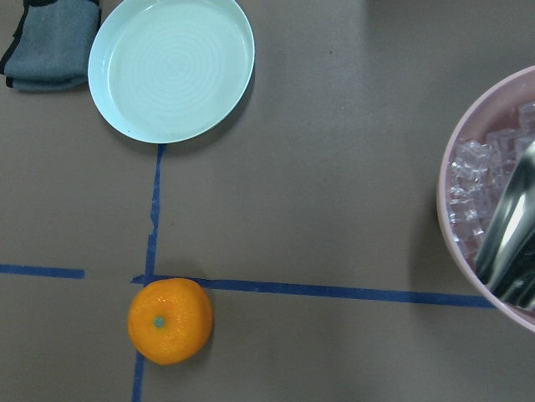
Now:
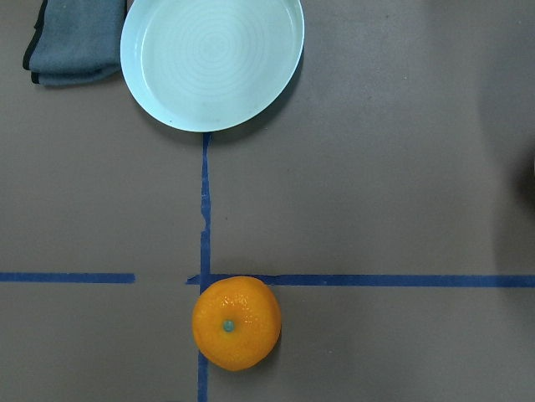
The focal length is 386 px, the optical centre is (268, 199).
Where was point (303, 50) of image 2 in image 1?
[254, 76]
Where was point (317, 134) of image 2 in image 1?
[260, 153]
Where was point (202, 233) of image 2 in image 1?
[150, 236]
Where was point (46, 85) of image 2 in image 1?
[19, 90]
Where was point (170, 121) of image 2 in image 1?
[129, 132]
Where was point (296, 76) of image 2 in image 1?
[245, 99]
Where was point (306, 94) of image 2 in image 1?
[254, 116]
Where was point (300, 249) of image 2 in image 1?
[237, 257]
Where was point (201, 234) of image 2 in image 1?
[148, 237]
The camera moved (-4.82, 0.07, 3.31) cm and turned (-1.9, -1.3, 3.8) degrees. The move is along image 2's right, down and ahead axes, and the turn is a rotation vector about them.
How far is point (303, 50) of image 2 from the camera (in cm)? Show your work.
Match in image 1: (254, 76)
Lens distortion: small
Without the rotation = (254, 76) rotated by (1.9, 1.3, -3.8) degrees = (254, 63)
Shift in x = 254 - 303 = -49 px
Pixels from centre = 254 - 268 = -14 px
Depth = (focal length · move right - pixels from centre · move ahead) / shift = (386 · (-4.82) - (-14) · 3.31) / (-49) = (-1860.52 - (-46.34)) / (-49) = -1814.18 / (-49) = 37.0 cm
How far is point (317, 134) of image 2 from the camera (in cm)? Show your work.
Match in image 1: (260, 153)
Lens distortion: small
Without the rotation = (260, 153) rotated by (1.9, 1.3, -3.8) degrees = (265, 140)
Shift in x = 265 - 317 = -52 px
Pixels from centre = 265 - 268 = -3 px
Depth = (focal length · move right - pixels from centre · move ahead) / shift = (386 · (-4.82) - (-3) · 3.31) / (-52) = (-1860.52 - (-9.93)) / (-52) = -1850.59 / (-52) = 35.6 cm
